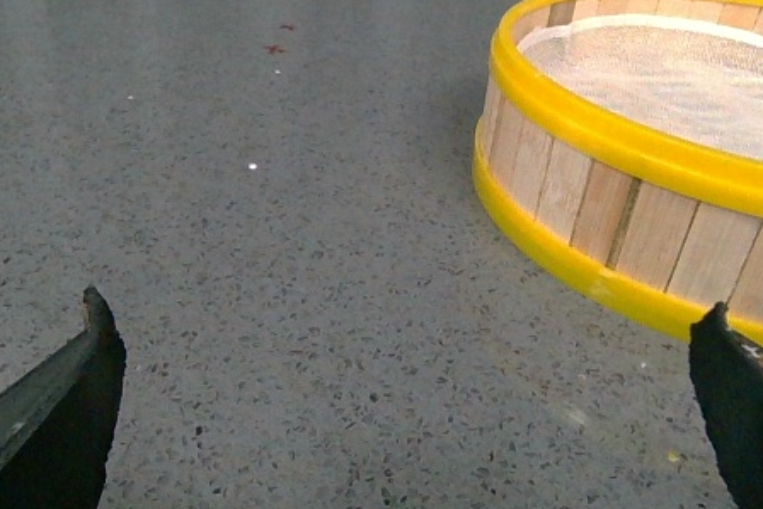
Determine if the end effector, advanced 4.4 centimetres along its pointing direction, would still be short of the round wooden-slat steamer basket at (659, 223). Yes.
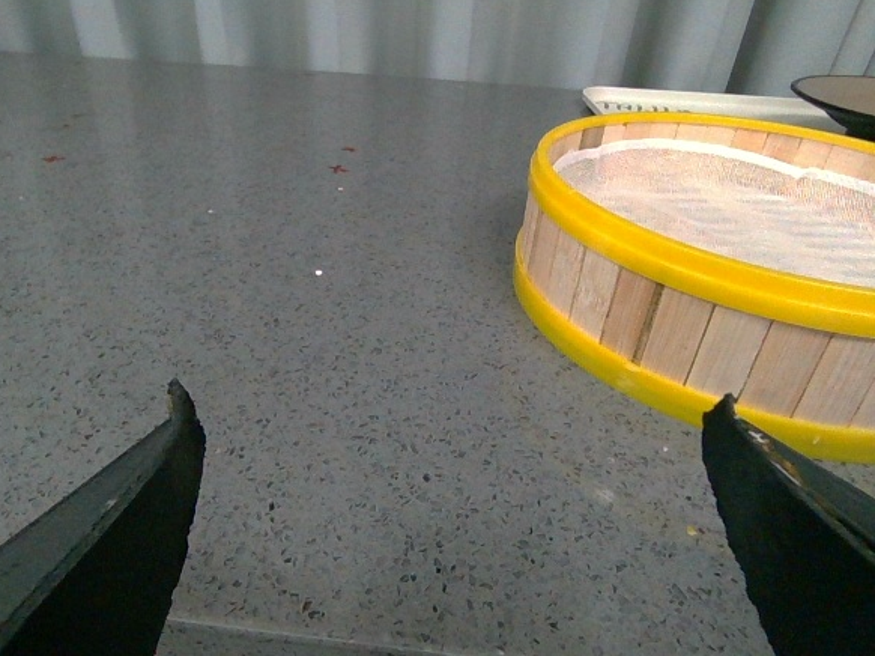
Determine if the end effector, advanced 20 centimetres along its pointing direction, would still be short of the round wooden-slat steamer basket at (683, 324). No.
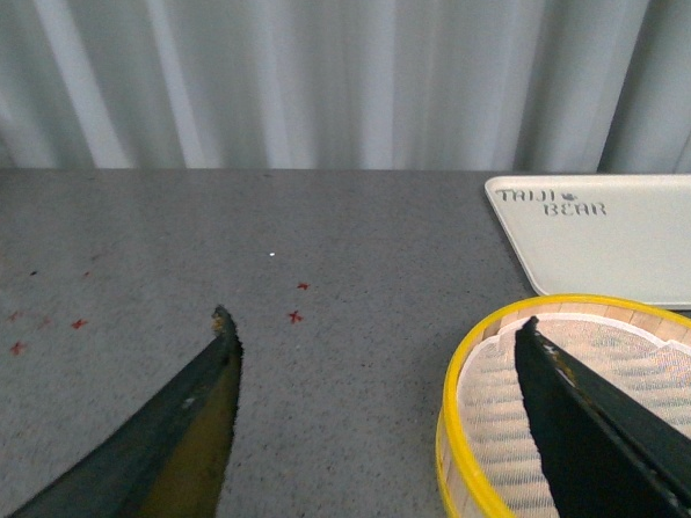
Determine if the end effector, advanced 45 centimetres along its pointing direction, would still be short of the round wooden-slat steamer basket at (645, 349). No.
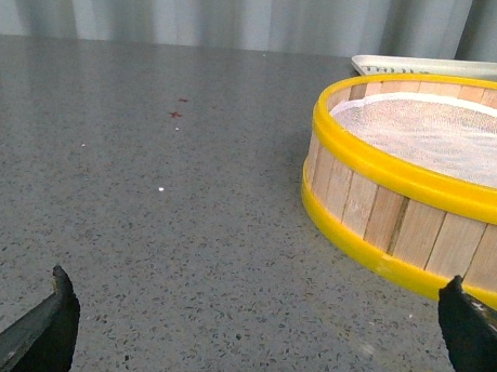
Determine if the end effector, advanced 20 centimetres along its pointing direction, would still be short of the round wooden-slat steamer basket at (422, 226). No.
